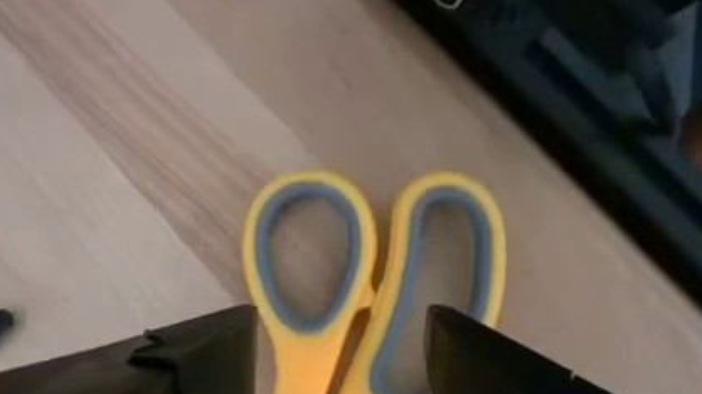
Q: How far is pixel column 413, row 83 from where the picture was taken (centimetres)?
A: 16.9 centimeters
Q: Less than 20 centimeters between the lens and pixel column 534, row 192? (Y/N)
A: Y
Q: does pixel column 694, row 159 exceed 28 centimeters in distance from the camera
(Y/N)
A: N
Q: Estimate depth: pixel column 197, row 85. [centimetres]
A: 16.9 centimeters
